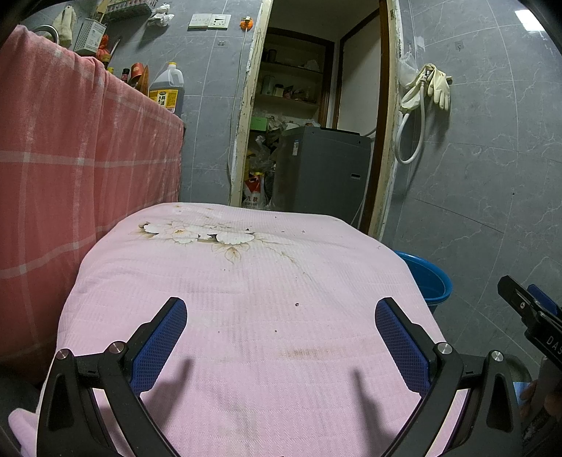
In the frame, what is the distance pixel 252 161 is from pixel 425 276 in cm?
160.9

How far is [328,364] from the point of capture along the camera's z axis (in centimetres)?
12.4

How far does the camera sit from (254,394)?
0.326 ft

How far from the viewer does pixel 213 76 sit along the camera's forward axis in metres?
0.71

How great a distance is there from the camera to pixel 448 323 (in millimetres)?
676

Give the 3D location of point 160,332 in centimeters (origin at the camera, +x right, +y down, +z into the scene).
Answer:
(-5.1, 4.4, 7.8)

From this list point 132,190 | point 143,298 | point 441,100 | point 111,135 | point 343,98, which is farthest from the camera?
point 343,98

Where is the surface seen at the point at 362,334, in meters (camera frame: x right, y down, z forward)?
(0.064, 0.082, 0.152)

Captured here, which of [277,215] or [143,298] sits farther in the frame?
[277,215]

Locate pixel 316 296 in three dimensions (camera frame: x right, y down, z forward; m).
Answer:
(0.032, 0.061, 0.194)

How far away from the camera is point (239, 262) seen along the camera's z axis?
0.765ft

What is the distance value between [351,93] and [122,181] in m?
1.92

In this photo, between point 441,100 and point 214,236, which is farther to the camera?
point 441,100

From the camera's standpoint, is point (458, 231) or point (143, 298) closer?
point (143, 298)

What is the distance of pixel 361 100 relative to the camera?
1.48 m

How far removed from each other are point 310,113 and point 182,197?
1.74m

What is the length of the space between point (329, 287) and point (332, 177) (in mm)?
1215

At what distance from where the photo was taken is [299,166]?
4.163ft

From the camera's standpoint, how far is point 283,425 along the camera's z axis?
81 millimetres

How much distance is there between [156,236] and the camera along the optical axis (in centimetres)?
26.9

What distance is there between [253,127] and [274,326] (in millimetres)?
1917

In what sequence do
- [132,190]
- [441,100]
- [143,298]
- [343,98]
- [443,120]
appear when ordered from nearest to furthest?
[143,298] < [132,190] < [441,100] < [443,120] < [343,98]

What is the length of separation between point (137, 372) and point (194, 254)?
0.629 ft
